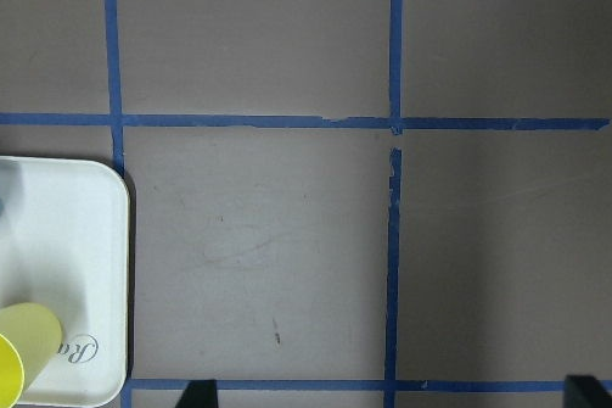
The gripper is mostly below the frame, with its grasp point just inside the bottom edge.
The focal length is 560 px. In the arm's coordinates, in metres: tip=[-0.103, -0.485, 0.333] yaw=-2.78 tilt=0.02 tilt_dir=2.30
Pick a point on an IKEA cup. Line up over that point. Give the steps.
IKEA cup: at (12, 336)
Where the gripper would land: (355, 205)
Offset right in the image ≈ -0.265 m
Offset up in the image ≈ -0.087 m
Image right, in the arm's axes = (cos(yaw), sin(yaw)) = (cos(-2.78), sin(-2.78)) = (-0.935, -0.354)
Image up, in the arm's axes = (-sin(yaw), cos(yaw)) = (0.354, -0.935)
Move = offset right * image right + offset up * image up = -0.265 * (-0.935, -0.354) + (-0.087) * (0.354, -0.935) = (0.217, 0.175) m
New position = tip + move = (-0.103, -0.485) + (0.217, 0.175) = (0.114, -0.310) m
Distance to move = sqrt(0.217^2 + 0.175^2) = 0.279 m
Lined up to begin with (within 0.02 m)? 0.279 >= 0.02, so no
